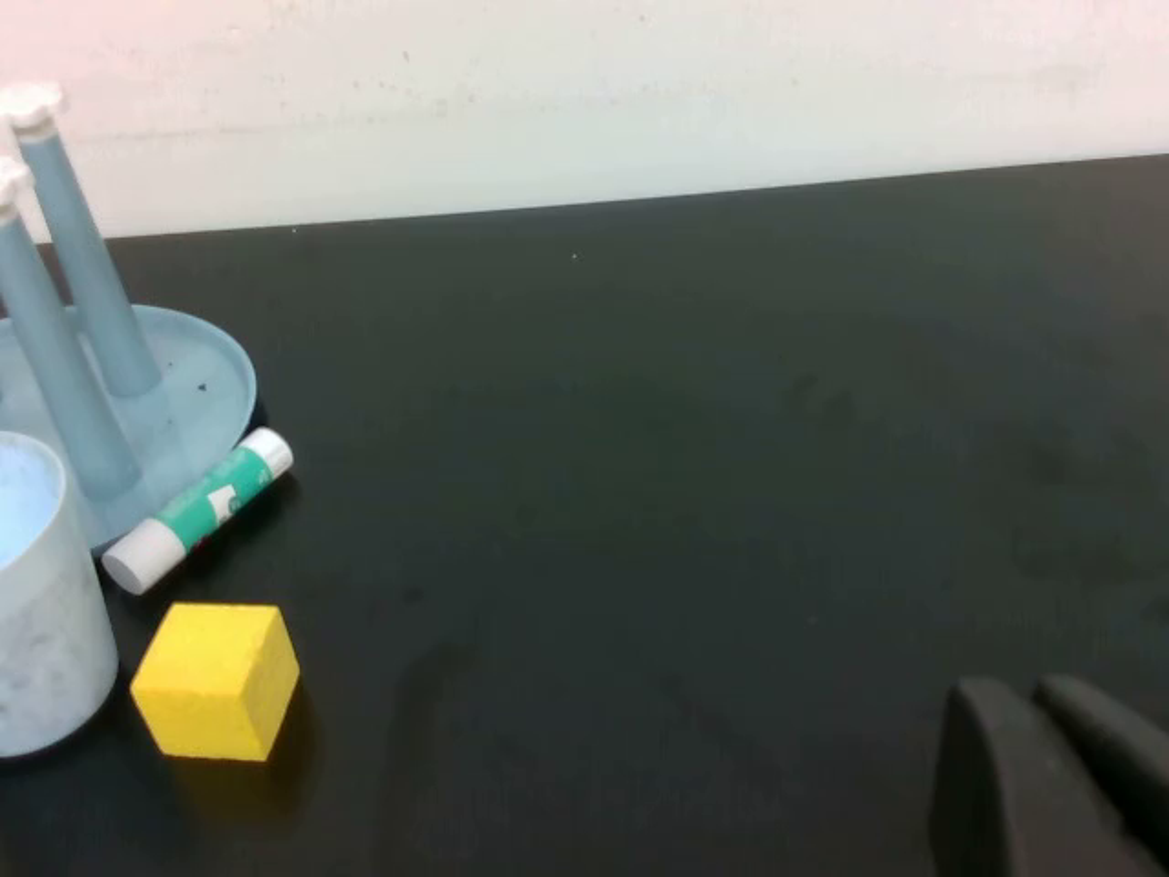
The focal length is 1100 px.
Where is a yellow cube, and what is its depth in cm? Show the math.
Pixel: (218, 680)
Edges: (134, 677), (297, 686)
Apparent size = √((297 − 134)² + (686 − 677)²) = 163 px
Actual size ≈ 4.3 cm
Depth = focal length × actual size ÷ apparent size = 1100 × 4.3 ÷ 163 = 29.0 cm
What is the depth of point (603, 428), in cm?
39.3
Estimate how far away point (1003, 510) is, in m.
0.357
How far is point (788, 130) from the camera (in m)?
0.508
